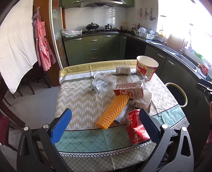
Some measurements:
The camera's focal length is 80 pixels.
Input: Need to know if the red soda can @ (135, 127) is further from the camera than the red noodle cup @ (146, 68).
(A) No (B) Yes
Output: A
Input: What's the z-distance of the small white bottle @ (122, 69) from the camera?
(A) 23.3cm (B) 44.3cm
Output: B
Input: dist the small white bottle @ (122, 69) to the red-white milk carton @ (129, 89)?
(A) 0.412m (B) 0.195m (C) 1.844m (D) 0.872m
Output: B
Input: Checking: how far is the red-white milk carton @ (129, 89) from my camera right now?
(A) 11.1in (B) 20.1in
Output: A
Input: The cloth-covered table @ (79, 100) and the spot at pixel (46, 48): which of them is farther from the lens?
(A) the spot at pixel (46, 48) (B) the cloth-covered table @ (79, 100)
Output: A
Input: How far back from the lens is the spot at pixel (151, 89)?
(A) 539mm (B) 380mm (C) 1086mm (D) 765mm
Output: B
